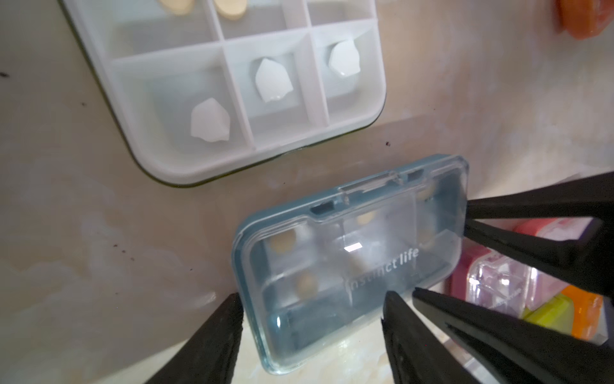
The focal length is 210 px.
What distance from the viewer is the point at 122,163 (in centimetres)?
7.2

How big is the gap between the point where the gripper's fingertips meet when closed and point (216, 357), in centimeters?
3.8

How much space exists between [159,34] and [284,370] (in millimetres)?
126

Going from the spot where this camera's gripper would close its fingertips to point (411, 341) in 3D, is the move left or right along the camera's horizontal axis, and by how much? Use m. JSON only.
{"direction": "right", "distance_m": 0.034}

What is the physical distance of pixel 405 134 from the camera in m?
0.115

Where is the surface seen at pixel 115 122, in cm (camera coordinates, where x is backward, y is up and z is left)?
(-6.9, 2.0, 6.2)

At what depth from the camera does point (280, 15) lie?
8.2 cm

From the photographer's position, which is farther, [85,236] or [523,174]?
[523,174]

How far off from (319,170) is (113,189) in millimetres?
77

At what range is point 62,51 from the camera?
62mm

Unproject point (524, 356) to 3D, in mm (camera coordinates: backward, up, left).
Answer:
(-72, -54, -73)

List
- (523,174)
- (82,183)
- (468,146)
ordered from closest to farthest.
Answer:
1. (82,183)
2. (468,146)
3. (523,174)

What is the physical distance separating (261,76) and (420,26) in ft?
0.284

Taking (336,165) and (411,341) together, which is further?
(336,165)

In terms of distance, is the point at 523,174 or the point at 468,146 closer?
the point at 468,146

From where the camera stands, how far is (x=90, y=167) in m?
0.069

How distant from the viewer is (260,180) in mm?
90

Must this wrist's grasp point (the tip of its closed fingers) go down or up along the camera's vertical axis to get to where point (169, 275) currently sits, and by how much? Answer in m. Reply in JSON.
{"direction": "up", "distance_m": 0.018}

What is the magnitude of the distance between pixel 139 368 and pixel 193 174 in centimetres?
7.9

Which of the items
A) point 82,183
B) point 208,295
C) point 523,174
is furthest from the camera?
point 523,174

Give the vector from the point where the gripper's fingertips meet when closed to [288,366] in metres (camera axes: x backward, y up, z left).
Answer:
(0.005, -0.021, 0.008)

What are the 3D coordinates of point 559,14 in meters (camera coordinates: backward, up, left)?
(-0.148, 0.112, -0.174)

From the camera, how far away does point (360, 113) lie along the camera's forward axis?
87 mm

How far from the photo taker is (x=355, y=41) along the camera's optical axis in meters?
0.087

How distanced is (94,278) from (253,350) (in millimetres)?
71

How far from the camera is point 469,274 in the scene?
0.438 feet

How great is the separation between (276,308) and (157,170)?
0.207 feet
